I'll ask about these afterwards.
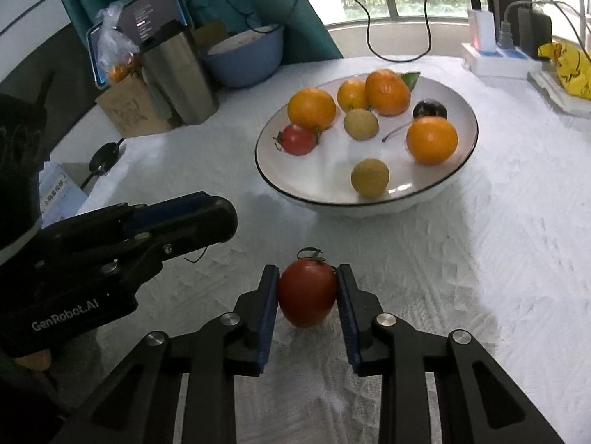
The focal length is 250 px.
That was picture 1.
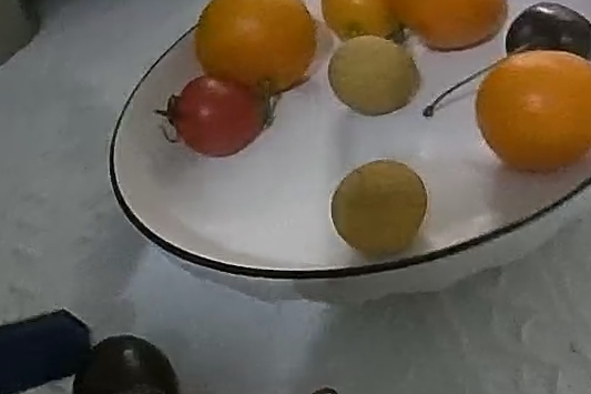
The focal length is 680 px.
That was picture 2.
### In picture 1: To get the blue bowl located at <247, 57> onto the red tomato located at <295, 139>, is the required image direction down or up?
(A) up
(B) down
(B) down

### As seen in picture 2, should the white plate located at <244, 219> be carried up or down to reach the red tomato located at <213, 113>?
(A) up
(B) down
(A) up

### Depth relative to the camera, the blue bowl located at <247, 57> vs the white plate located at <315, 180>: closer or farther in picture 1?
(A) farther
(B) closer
(A) farther

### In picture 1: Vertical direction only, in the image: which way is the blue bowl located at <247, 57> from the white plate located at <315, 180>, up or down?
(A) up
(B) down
(A) up

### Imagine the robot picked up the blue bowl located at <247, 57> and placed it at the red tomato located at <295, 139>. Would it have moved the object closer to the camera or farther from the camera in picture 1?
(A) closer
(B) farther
(A) closer

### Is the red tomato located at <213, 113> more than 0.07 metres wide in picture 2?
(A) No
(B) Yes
(A) No

